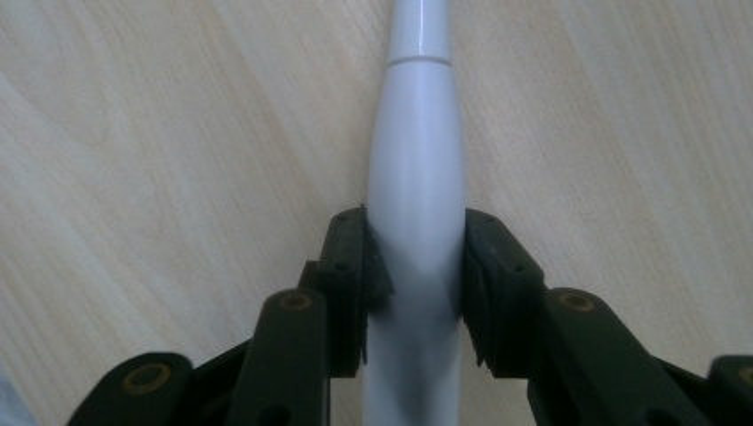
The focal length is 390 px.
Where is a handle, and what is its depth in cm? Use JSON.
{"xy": [418, 167], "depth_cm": 8.2}
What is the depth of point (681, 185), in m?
0.11
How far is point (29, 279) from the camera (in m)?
0.12
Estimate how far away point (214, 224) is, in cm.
11.4
